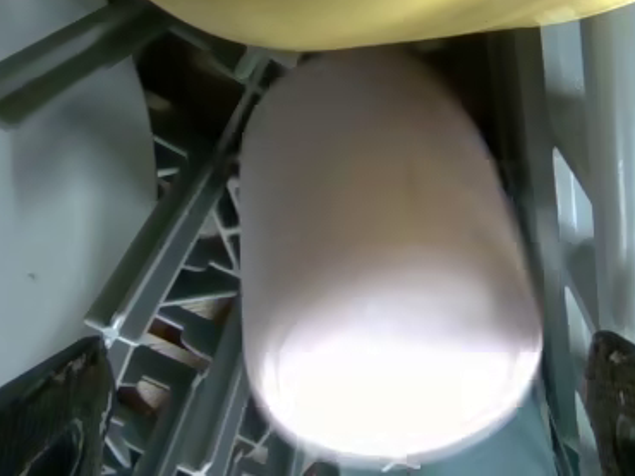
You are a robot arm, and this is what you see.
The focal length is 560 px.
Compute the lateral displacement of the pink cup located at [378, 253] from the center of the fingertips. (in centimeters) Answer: 0.5 right
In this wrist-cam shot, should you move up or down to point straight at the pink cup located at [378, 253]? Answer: up
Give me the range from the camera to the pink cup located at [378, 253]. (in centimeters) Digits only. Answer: 10.1
